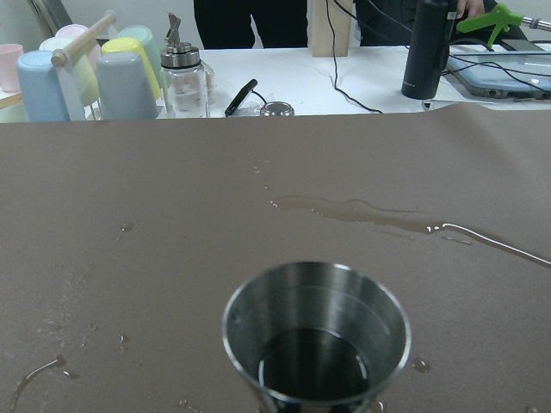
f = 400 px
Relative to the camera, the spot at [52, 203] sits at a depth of 0.354 meters.
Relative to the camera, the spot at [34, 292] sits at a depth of 0.272 meters.
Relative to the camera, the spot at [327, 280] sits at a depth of 0.193 meters.
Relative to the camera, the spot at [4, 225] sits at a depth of 0.329 meters.
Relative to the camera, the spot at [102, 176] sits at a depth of 0.388 meters.
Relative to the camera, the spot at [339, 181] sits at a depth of 0.383 meters.
